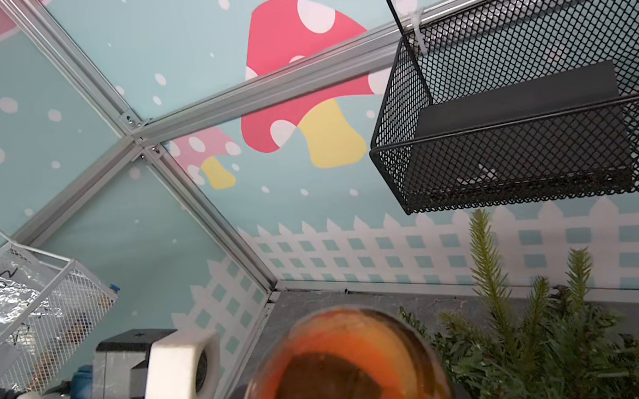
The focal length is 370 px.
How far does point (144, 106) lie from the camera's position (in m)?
0.669

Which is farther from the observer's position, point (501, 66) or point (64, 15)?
point (64, 15)

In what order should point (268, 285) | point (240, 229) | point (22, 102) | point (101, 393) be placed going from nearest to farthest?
point (101, 393) < point (22, 102) < point (240, 229) < point (268, 285)

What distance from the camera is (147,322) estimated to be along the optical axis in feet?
2.270

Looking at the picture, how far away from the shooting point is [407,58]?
1.202 ft

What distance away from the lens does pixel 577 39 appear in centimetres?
31.3

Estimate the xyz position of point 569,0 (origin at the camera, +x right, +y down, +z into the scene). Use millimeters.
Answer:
(217, -161, 299)

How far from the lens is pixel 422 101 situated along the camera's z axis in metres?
0.378

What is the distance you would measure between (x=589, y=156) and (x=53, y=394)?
313mm

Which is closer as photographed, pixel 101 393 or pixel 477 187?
pixel 101 393

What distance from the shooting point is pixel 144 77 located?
621 mm

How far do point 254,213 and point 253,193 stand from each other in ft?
0.194

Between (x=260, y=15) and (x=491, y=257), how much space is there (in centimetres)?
38.3

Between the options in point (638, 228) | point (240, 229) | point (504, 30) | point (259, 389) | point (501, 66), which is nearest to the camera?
point (259, 389)

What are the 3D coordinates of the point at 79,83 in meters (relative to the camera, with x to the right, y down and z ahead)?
(-0.385, -0.175, 0.635)

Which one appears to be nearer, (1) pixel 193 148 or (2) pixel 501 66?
(2) pixel 501 66

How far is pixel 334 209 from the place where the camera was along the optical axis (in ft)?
2.132

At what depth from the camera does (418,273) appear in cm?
67.3

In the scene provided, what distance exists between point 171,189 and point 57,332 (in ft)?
1.104

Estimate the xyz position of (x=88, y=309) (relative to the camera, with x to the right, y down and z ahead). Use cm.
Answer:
(-28.8, 13.0, 48.7)

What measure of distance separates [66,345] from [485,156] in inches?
20.18

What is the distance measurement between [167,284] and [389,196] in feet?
1.497

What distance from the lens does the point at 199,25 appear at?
0.516 meters
